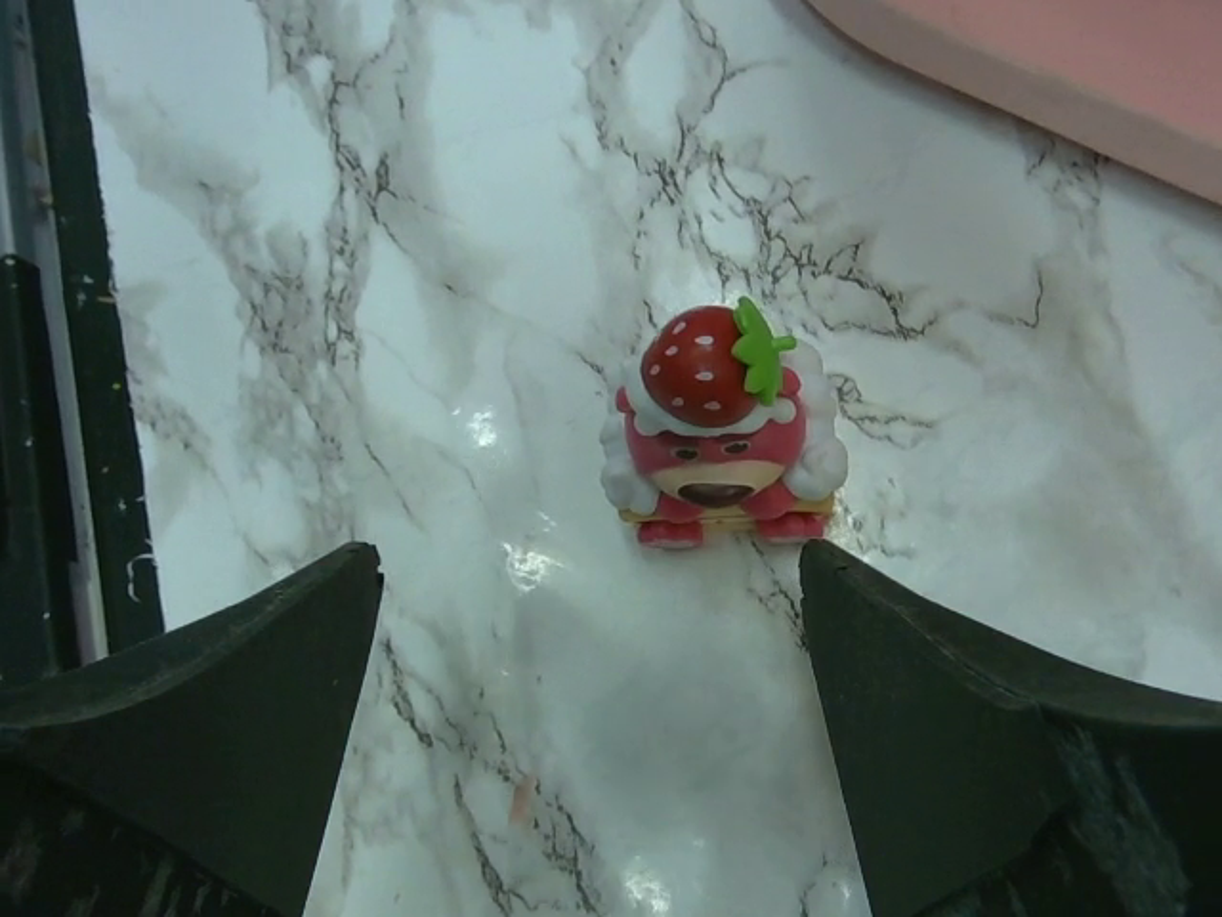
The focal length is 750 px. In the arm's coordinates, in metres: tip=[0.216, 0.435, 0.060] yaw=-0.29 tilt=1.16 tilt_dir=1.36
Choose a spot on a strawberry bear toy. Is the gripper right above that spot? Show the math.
Strawberry bear toy: at (718, 430)
Going straight down, the gripper lands at: (626, 587)
Gap right in the image ≈ 0.029 m
Gap up in the image ≈ 0.019 m
Image right, in the arm's axes = (cos(yaw), sin(yaw)) = (cos(-0.29), sin(-0.29)) = (0.958, -0.286)
Image up, in the arm's axes = (-sin(yaw), cos(yaw)) = (0.286, 0.958)
Move = gap right * image right + gap up * image up = 0.029 * (0.958, -0.286) + 0.019 * (0.286, 0.958) = (0.033, 0.010) m
New position = tip + move = (0.216, 0.435) + (0.033, 0.010) = (0.249, 0.445) m
Length of the move = sqrt(0.033^2 + 0.010^2) = 0.034 m
Lined up (within 0.02 m)? 0.034 >= 0.02, so no
